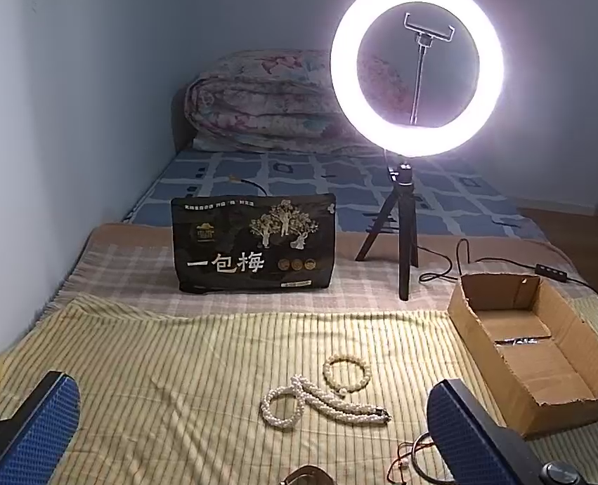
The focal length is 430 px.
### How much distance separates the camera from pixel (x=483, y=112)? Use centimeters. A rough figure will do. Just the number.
59

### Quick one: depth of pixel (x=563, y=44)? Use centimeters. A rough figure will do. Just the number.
168

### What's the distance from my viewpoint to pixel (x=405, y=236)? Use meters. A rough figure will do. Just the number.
0.67

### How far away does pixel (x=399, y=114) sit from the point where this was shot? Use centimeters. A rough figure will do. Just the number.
60

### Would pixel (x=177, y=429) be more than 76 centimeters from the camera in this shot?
nope

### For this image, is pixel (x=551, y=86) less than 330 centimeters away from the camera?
yep

